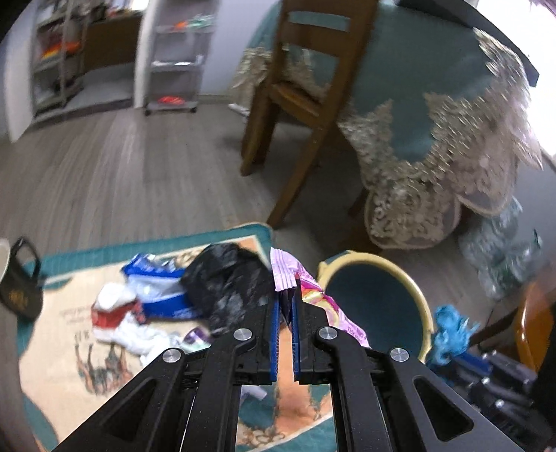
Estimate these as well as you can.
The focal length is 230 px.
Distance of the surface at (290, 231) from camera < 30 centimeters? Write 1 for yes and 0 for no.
0
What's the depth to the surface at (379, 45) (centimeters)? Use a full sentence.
The surface at (379, 45) appears at a camera distance of 32.3 centimeters.
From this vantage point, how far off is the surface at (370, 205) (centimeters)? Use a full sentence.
Relative to the camera, the surface at (370, 205) sits at a depth of 45.3 centimeters.
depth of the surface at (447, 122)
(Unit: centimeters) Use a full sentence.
Along the camera's viewing axis, the surface at (447, 122) is 26.2 centimeters out.
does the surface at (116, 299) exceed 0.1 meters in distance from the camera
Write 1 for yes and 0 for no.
1
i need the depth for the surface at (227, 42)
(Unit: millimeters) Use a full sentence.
The depth of the surface at (227, 42) is 1126 millimeters.
